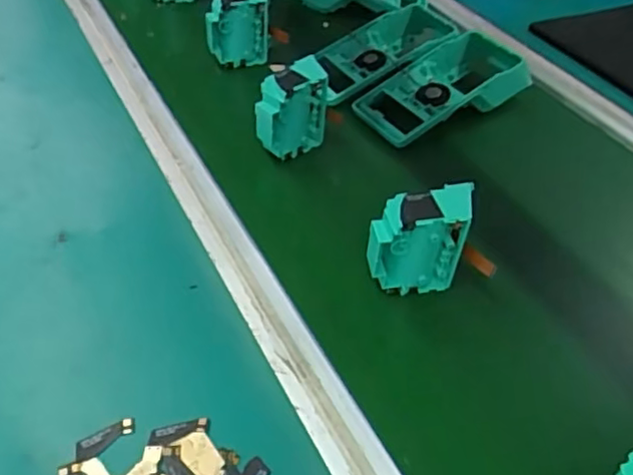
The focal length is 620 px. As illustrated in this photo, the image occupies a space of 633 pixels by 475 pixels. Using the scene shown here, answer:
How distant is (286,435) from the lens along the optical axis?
0.38 metres

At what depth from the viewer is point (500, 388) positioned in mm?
436

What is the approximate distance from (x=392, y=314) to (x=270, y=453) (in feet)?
0.47

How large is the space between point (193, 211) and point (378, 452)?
0.814 feet

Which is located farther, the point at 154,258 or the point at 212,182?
the point at 212,182

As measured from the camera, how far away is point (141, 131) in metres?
0.59

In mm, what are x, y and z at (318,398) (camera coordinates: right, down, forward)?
(1, 102, 395)

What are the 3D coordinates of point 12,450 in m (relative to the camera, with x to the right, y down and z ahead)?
(-0.176, 0.123, 0.359)

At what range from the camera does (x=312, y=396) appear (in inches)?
15.60

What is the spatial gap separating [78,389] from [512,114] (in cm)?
50.4

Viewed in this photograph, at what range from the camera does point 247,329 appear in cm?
43.3

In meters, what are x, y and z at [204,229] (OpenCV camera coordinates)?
(-0.090, -0.006, 0.499)

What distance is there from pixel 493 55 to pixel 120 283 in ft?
1.63

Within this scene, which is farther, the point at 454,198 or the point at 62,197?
the point at 62,197

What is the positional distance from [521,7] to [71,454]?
37.63 inches

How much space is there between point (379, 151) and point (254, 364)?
270 mm

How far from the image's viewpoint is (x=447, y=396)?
42.7cm

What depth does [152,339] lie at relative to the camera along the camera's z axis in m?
0.43

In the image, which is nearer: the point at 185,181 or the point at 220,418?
the point at 220,418

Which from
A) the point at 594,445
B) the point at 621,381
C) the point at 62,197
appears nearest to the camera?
the point at 594,445

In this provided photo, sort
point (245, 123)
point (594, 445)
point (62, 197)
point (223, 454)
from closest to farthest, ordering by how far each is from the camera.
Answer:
point (223, 454), point (594, 445), point (62, 197), point (245, 123)

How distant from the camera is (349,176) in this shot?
569 mm

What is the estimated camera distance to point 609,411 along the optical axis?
427mm
